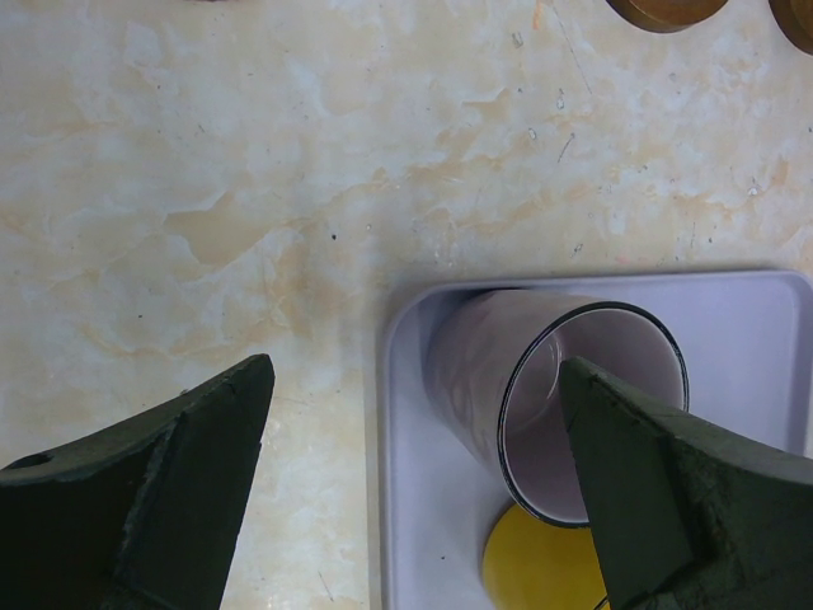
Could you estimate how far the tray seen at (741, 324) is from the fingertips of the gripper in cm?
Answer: 28.0
